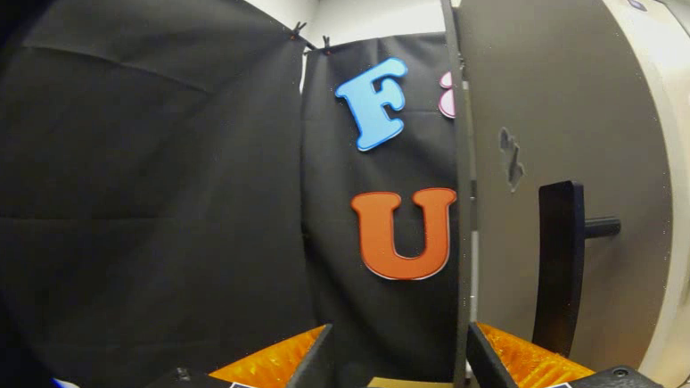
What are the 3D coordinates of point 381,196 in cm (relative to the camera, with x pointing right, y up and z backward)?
(11.9, -1.0, -93.7)

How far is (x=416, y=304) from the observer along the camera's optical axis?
2.834 ft

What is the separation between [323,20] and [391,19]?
19.88 inches

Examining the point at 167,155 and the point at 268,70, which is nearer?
the point at 167,155

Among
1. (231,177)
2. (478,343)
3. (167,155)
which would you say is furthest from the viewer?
(231,177)

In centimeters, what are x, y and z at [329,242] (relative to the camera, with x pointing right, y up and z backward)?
(-5.8, -18.8, -97.8)

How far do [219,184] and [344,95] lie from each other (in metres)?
0.586

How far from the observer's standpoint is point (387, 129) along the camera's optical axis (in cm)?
94.8

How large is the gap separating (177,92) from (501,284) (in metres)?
0.811

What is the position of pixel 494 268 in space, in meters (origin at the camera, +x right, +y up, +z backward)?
(0.156, -0.092, -0.263)

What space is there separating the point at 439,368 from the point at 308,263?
65.0cm

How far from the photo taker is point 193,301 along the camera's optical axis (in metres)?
0.608

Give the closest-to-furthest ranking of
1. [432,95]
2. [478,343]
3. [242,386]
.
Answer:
[242,386] → [478,343] → [432,95]

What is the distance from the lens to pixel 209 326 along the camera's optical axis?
621 mm

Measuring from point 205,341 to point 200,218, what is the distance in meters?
0.366

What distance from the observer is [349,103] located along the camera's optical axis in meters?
1.010

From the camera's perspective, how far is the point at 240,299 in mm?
718

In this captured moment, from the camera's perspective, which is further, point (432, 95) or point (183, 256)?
point (432, 95)

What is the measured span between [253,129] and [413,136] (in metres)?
0.515

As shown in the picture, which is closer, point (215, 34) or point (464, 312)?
point (464, 312)

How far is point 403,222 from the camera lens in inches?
35.68

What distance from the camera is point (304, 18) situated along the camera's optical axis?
165.0 centimetres

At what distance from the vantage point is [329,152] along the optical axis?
100.9cm
